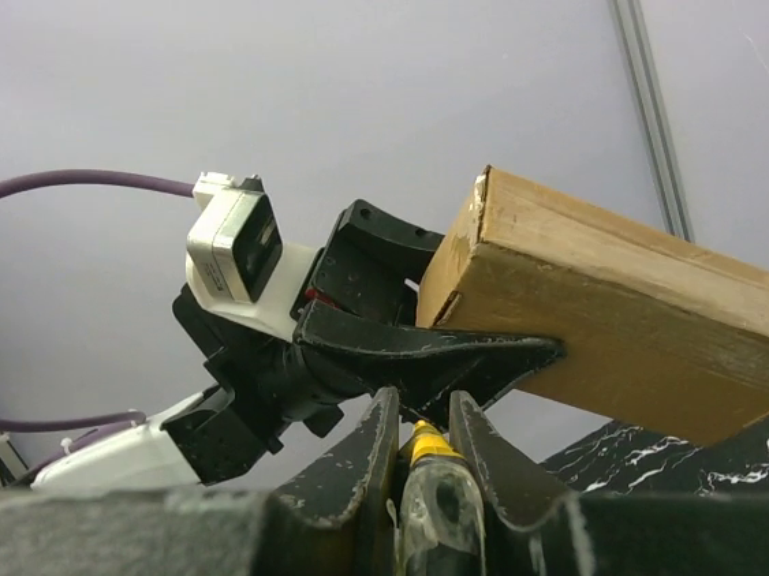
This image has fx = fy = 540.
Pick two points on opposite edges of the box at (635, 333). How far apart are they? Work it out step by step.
True size: about 10.0 cm
Edge pixels: (605, 415), (671, 236)
Size in pixels = sqrt((671 - 605)^2 + (415 - 236)^2) = 191 px
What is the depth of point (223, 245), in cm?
23.1
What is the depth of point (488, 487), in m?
0.08
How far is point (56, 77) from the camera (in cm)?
60.4
